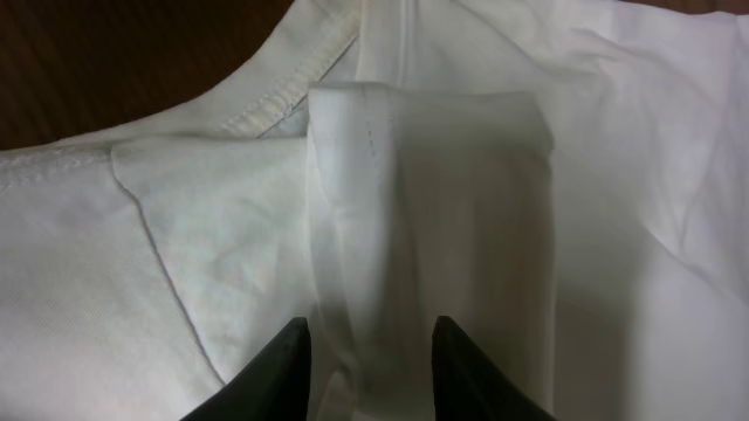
the shirt at 655,139 sideways correction - 11.9 cm right
approach-axis distance from fingertips to the shirt at 655,139 - 8.5 cm
